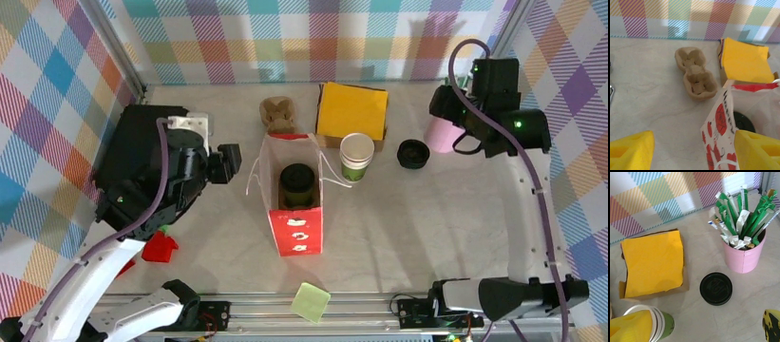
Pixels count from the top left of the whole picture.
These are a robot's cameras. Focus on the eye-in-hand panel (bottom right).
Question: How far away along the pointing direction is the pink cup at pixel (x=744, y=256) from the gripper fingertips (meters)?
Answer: Looks like 0.238 meters.

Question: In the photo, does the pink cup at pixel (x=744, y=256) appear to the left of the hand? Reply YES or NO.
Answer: NO

